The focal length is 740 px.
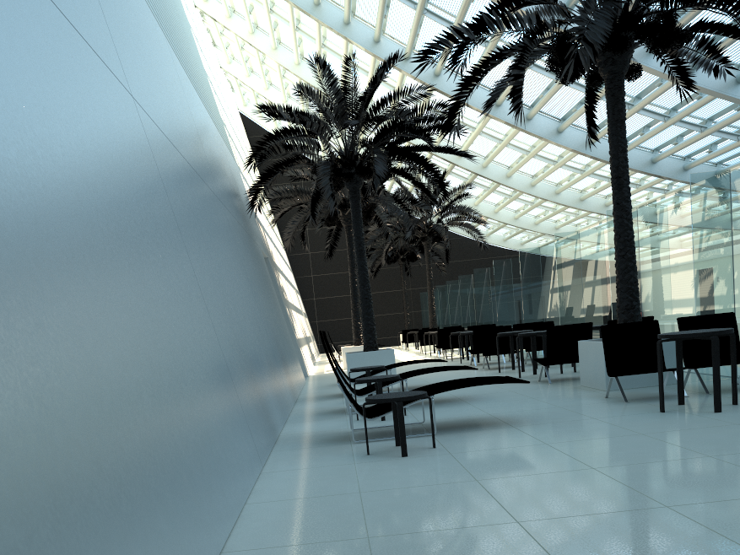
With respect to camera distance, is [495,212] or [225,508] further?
[495,212]

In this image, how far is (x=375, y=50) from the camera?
72.9ft

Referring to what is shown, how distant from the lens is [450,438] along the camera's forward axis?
22.8 ft

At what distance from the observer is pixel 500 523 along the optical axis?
386 centimetres

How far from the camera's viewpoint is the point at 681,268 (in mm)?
11197

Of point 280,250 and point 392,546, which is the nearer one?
point 392,546

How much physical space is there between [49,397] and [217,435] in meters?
2.53

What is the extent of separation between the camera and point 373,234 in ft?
94.7

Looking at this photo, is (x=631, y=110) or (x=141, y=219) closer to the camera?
(x=141, y=219)

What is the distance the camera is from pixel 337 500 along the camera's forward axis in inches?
187

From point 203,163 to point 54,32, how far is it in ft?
20.7

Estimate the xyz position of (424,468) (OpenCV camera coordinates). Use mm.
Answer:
(431, 1471, 5578)

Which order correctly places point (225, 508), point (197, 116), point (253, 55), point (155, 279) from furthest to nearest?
point (253, 55) → point (197, 116) → point (155, 279) → point (225, 508)

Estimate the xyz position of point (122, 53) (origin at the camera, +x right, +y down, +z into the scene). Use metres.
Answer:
(-2.12, -1.88, 6.73)

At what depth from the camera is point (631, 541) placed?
3.36 metres

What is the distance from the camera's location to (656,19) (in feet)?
32.3

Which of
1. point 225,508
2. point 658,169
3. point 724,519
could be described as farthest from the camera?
point 658,169

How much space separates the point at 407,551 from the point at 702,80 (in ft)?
50.2

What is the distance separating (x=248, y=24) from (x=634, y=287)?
2090cm

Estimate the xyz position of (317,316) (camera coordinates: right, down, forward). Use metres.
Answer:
(-2.85, 2.13, 40.28)

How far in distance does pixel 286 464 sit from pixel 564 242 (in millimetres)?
10547

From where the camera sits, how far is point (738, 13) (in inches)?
363

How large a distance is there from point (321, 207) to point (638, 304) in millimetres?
11149
